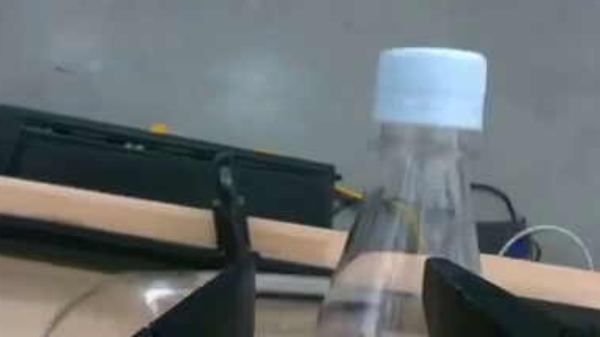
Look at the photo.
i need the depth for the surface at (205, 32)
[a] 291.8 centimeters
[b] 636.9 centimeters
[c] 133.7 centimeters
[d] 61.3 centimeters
[c]
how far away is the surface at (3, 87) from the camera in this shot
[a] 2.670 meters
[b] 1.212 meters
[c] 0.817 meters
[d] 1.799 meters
[b]
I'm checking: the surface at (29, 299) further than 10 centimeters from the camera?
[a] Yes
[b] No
[a]
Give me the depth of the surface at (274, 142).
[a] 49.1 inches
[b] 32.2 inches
[a]
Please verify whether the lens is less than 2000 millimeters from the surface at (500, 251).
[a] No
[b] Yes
[b]
